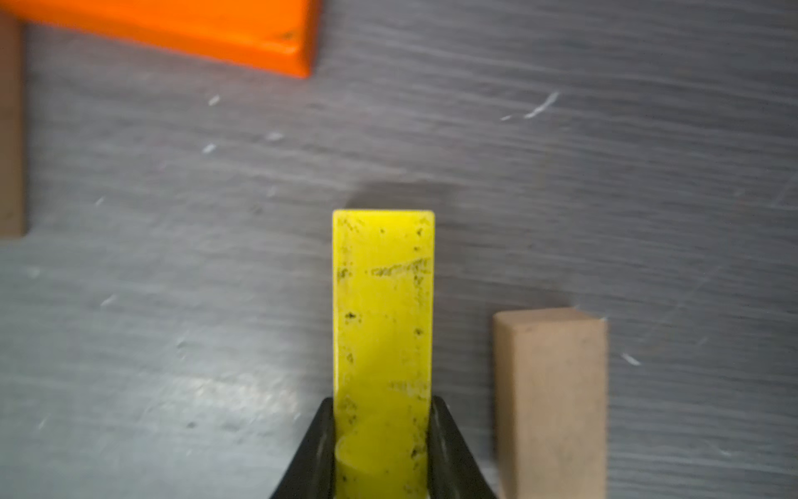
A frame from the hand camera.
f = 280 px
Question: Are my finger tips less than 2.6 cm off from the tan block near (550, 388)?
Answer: nope

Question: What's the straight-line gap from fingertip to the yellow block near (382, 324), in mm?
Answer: 37

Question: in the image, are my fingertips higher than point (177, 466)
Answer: yep

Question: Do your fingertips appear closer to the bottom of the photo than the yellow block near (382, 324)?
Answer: yep

